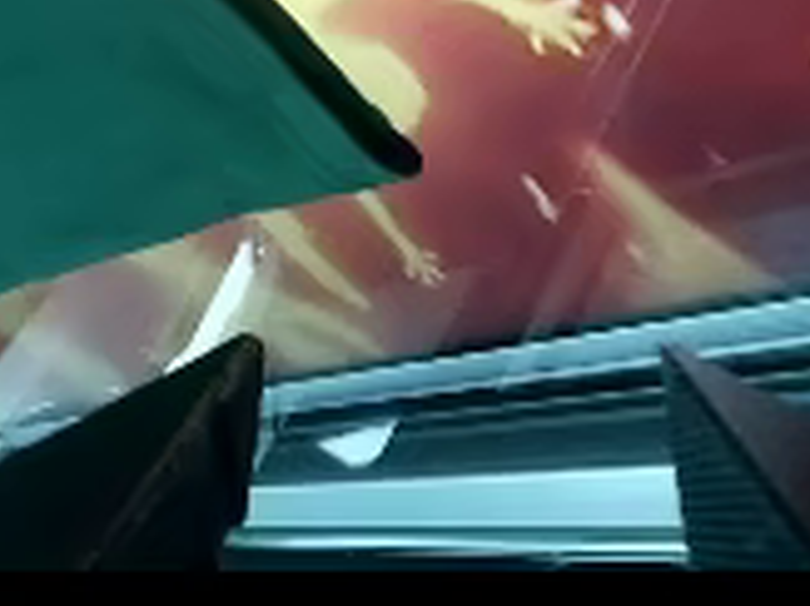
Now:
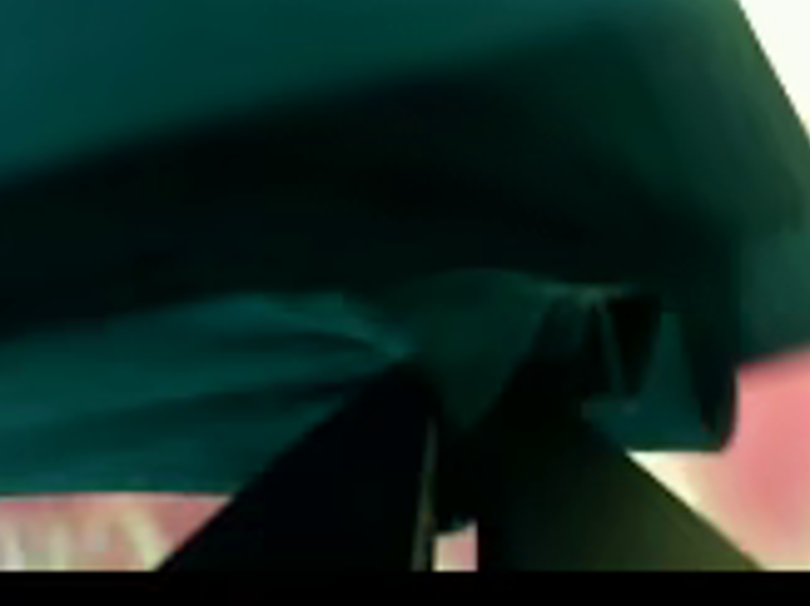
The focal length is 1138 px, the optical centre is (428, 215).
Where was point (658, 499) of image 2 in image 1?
on the gripper
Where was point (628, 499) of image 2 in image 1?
on the gripper
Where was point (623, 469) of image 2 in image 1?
on the gripper
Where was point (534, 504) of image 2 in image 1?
on the gripper
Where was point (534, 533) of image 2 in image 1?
on the gripper
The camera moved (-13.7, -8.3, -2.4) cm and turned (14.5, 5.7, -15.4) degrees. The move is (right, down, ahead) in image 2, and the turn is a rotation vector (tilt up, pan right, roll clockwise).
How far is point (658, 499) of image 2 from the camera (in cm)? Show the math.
In image 1: it moves with the camera, so can't triangulate
Estimated depth ≈ 10.6 cm
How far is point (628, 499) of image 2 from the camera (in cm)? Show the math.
In image 1: it moves with the camera, so can't triangulate
Estimated depth ≈ 10.4 cm
